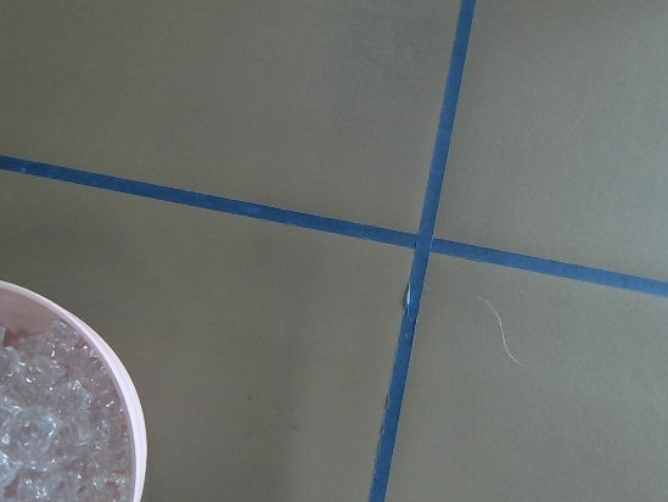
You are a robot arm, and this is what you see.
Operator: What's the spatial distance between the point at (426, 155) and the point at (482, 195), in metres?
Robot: 0.048 metres
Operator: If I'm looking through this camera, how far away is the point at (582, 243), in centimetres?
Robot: 39.2 centimetres
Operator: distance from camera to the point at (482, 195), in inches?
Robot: 15.6 inches
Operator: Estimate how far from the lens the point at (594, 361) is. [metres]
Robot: 0.382 metres
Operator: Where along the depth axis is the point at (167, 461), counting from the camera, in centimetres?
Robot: 37.0 centimetres
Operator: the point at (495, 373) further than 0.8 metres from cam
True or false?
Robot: false
